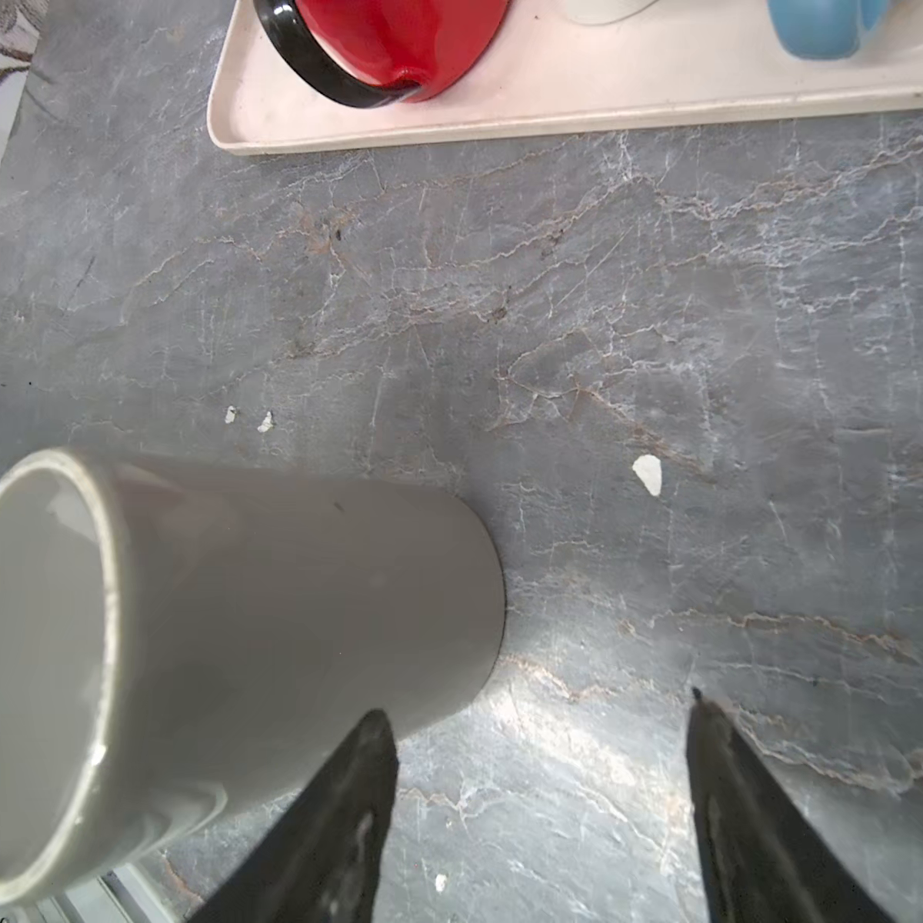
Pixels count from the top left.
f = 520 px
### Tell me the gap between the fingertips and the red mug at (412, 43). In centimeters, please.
roughly 22.8 cm

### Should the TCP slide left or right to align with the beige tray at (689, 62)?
right

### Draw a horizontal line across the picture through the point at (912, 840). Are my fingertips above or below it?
above

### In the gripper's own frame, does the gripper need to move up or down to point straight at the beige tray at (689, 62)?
up

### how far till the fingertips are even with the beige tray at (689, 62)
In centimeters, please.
roughly 14.8 cm

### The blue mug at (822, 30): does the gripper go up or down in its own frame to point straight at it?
up

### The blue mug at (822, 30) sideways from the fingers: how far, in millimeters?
right: 64 mm

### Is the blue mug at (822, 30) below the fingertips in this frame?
no

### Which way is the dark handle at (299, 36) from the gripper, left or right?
left

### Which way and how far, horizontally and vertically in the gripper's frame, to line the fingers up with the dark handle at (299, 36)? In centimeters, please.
left: 7.2 cm / up: 12.1 cm

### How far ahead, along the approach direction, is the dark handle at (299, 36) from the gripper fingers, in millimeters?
roughly 137 mm

